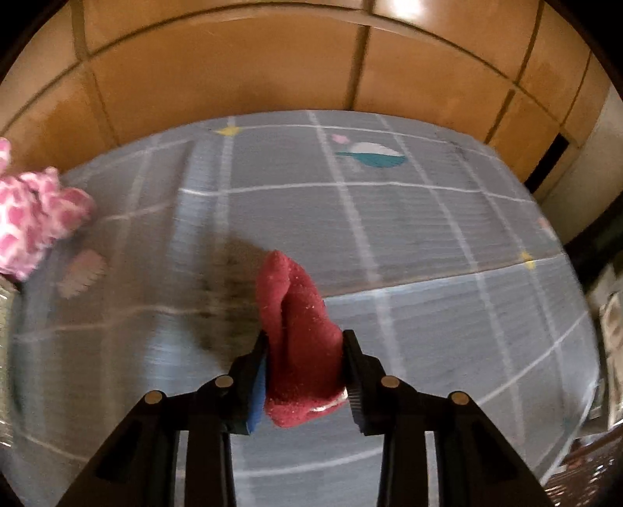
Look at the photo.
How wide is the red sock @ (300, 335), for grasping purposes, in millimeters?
34 millimeters
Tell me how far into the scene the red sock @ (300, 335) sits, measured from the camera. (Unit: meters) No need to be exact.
0.10 meters
